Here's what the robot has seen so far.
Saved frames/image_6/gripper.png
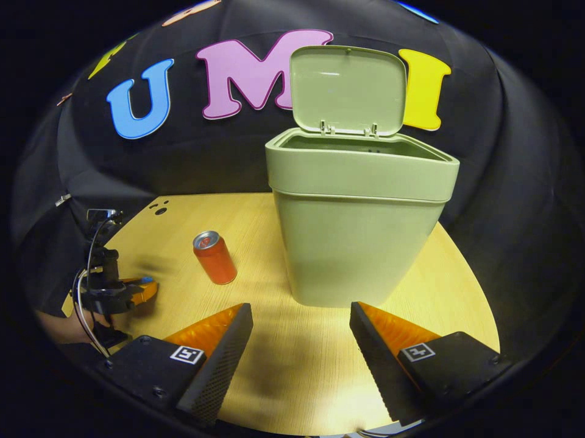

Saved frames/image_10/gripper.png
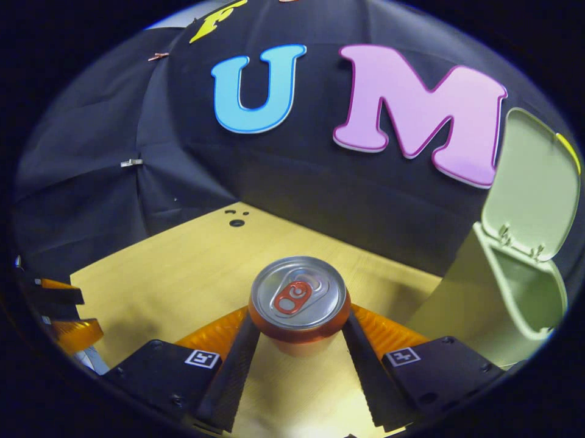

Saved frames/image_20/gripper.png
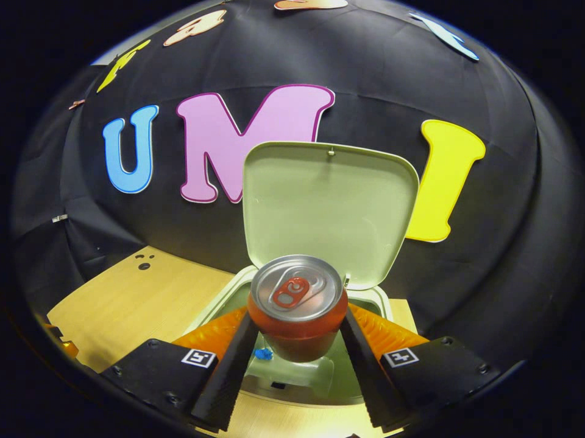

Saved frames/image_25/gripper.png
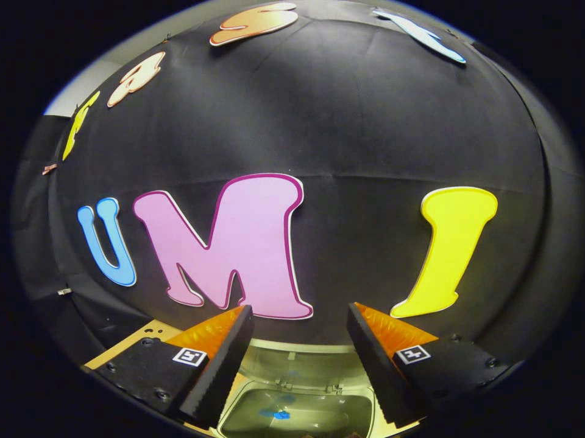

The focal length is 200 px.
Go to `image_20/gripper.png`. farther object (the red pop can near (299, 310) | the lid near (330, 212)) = The lid
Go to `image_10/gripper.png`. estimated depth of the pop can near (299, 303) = 95 millimetres
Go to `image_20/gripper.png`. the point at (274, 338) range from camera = 96 millimetres
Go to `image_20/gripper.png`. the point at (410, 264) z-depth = 411 millimetres
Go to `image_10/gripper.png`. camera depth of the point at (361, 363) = 67 millimetres
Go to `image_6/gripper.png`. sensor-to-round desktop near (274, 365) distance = 212 millimetres
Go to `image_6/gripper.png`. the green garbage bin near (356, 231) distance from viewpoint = 182 millimetres
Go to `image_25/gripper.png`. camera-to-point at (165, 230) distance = 318 millimetres
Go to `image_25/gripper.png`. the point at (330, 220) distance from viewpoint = 263 millimetres
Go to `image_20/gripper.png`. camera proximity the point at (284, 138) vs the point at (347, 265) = The point at (347, 265)
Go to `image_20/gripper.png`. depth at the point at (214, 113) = 335 millimetres
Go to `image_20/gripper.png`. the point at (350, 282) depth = 230 millimetres
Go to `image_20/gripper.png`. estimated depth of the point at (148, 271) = 592 millimetres
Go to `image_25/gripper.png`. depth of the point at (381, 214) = 247 millimetres
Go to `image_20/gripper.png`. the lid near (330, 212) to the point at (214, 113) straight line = 347 millimetres
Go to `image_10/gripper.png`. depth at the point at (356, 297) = 388 millimetres
